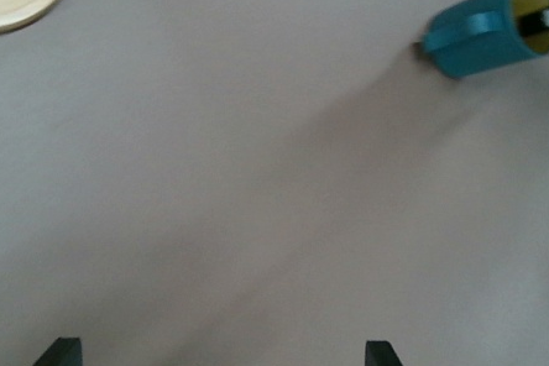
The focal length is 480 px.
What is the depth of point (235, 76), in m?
0.391
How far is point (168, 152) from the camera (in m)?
0.359
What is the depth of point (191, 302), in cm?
35.7
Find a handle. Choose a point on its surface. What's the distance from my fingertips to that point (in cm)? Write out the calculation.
Where the fingertips would meet: at (224, 349), depth: about 16.4 cm
Handle: at (480, 24), depth: about 42.5 cm
Forward = object depth - fingertip depth = 42.5 - 16.4 = 26.1 cm
Right of the fingertips: about 21.2 cm
Down from the fingertips: about -19.1 cm
Straight-line distance = sqrt(forward^2 + right^2 + down^2) = sqrt(26.1^2 + 21.2^2 + (-19.1)^2) = 38.7 cm
